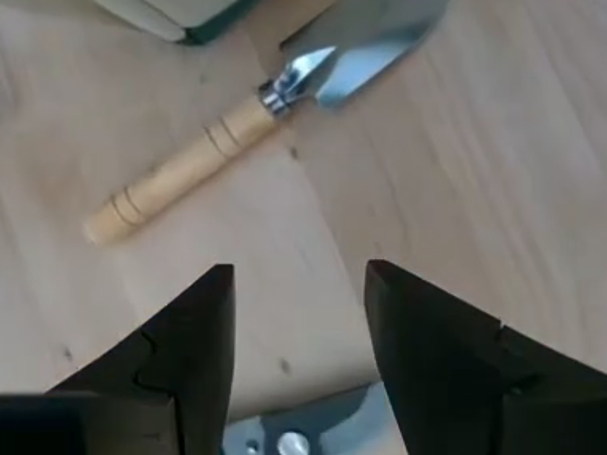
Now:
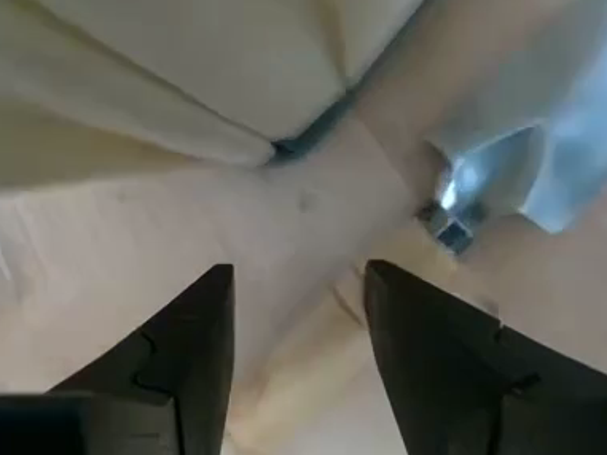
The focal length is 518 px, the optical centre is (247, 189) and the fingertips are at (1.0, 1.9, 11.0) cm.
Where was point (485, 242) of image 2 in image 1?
[294, 111]
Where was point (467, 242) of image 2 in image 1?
[281, 108]
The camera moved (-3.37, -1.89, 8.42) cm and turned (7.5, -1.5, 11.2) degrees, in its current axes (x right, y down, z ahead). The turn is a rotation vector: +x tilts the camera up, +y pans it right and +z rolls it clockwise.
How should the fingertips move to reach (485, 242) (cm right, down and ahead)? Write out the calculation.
In image 1: (294, 111)
Lens distortion: small
Corrected for the turn = (294, 111) rotated by (-7.5, 1.5, -11.2) degrees = (298, 170)
Disparity in x = 298 - 485 = -187 px
Pixels from centre = 298 - 247 = 51 px
Depth = (focal length × move right - pixels from centre × move ahead) / disparity = (518 × (-3.37) - 51 × 8.42) / (-187) = (-1745.66 - 429.42) / (-187) = -2175.08 / (-187) = 11.6 cm
Right of the camera = (x - centre x) × depth / focal length = (485 - 247) × 11.6 / 518 = 5.3 cm
Down from the camera = (y - centre y) × depth / focal length = (242 - 189) × 11.6 / 518 = 1.2 cm
Offset = (right, down, depth) - fingertips = (5.3, 1.2, 11.6) - (1.0, 1.9, 11.0) = (4.3, -0.7, 0.6) cm
Is that point where the fingertips would close? maybe
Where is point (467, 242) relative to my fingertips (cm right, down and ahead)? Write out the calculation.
In image 1: (281, 108)
Lens distortion: small
Corrected for the turn = (281, 108) rotated by (-7.5, 1.5, -11.2) degrees = (284, 170)
Disparity in x = 284 - 467 = -183 px
Pixels from centre = 284 - 247 = 37 px
Depth = (focal length × move right - pixels from centre × move ahead) / disparity = (518 × (-3.37) - 37 × 8.42) / (-183) = (-1745.66 - 311.54) / (-183) = -2057.2 / (-183) = 11.2 cm
Right of the camera = (x - centre x) × depth / focal length = (467 - 247) × 11.2 / 518 = 4.8 cm
Down from the camera = (y - centre y) × depth / focal length = (242 - 189) × 11.2 / 518 = 1.1 cm
Offset = (right, down, depth) - fingertips = (4.8, 1.1, 11.2) - (1.0, 1.9, 11.0) = (3.8, -0.8, 0.2) cm
Is that point where the fingertips would close? maybe
